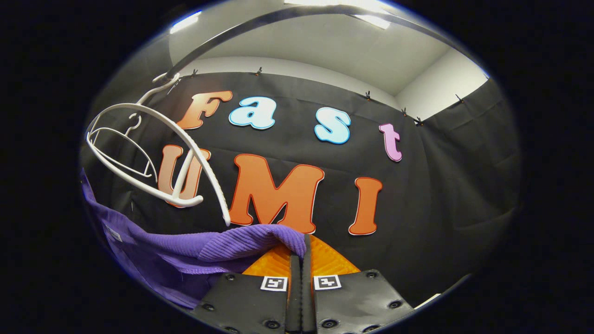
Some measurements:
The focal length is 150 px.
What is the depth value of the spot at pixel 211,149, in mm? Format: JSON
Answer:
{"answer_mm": 583}
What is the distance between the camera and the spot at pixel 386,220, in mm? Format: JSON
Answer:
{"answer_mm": 609}
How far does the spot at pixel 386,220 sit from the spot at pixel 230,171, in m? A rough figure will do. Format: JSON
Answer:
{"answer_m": 0.77}
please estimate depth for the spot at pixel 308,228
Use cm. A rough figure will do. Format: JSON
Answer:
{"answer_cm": 54}
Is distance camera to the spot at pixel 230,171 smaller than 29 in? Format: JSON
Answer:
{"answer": true}
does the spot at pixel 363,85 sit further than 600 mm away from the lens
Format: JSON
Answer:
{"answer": true}
